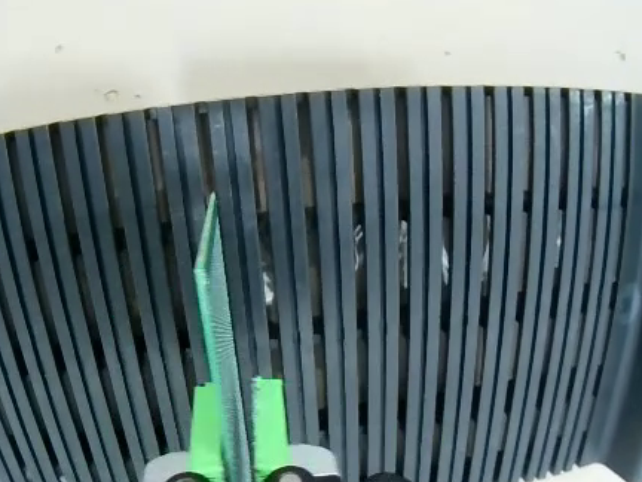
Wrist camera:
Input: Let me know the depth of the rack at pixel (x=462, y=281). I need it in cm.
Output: Around 18.9 cm
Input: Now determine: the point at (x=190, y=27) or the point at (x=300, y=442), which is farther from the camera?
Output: The point at (x=300, y=442)
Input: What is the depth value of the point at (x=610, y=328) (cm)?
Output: Around 21.0 cm
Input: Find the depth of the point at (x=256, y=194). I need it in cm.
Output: Around 17.2 cm
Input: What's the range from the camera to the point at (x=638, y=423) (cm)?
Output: Around 21.1 cm
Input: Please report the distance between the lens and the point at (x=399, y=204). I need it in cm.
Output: Around 18.3 cm
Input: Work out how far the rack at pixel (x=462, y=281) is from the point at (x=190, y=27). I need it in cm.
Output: Around 13.0 cm
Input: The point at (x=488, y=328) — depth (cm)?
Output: Around 19.7 cm
